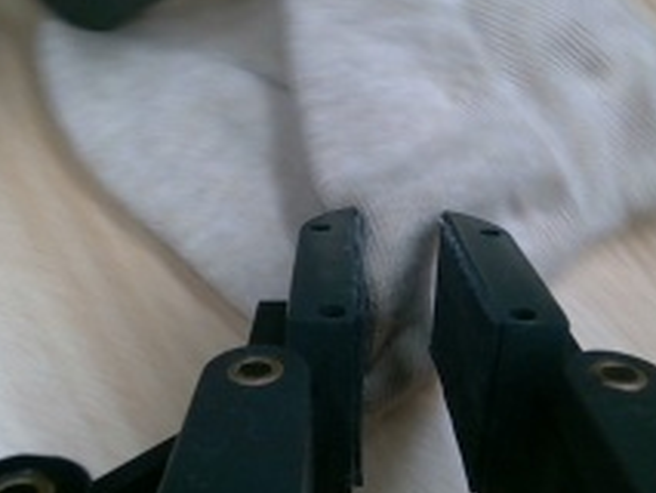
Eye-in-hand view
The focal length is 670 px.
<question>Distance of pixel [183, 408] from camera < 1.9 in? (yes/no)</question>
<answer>No</answer>
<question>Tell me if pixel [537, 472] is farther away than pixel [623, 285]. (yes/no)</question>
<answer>No</answer>
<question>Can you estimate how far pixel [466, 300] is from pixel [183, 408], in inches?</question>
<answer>2.0</answer>
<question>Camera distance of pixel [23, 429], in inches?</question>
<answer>3.9</answer>
